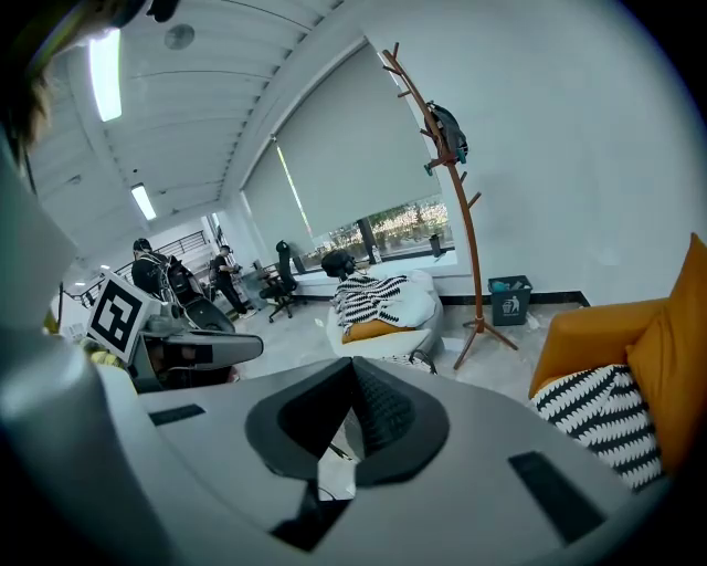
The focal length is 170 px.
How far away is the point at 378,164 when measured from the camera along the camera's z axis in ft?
4.35

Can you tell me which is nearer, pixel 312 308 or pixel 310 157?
pixel 310 157

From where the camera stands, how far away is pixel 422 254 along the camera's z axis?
154.8cm

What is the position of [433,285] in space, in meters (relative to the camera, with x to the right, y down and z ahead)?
(0.528, 0.044, 1.061)

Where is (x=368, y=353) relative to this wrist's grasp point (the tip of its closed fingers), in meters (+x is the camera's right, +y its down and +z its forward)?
(0.086, 0.381, 0.824)

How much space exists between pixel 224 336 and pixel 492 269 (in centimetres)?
140.5

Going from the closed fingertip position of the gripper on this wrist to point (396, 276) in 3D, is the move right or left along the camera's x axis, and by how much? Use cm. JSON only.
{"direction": "right", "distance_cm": 29.9}

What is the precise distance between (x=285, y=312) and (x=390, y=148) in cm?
258.2

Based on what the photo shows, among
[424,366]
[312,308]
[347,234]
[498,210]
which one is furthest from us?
[312,308]

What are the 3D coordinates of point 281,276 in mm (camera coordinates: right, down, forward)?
(-1223, -38, 2643)

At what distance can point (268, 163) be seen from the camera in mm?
2141

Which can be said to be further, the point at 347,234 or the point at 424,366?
the point at 347,234

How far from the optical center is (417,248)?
1607 mm

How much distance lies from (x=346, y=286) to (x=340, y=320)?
11.82 inches

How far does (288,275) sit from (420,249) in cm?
205.5

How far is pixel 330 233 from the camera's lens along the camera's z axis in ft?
7.15

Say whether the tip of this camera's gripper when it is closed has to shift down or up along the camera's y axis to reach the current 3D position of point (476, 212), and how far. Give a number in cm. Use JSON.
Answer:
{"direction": "up", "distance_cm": 49.1}

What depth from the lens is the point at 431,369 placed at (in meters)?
0.44

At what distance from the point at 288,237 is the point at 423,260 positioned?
211.3 cm

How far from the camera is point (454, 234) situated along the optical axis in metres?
1.08

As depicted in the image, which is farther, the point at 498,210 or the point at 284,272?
the point at 284,272

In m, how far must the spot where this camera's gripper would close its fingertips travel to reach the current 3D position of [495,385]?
0.99

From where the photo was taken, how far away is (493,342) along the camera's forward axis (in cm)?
82.0

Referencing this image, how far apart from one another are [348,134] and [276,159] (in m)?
1.34

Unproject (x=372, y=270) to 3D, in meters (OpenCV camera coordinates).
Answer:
(0.186, -0.092, 1.715)

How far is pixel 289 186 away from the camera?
6.883 ft

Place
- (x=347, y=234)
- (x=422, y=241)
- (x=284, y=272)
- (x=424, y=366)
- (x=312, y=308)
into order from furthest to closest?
(x=284, y=272), (x=312, y=308), (x=347, y=234), (x=422, y=241), (x=424, y=366)
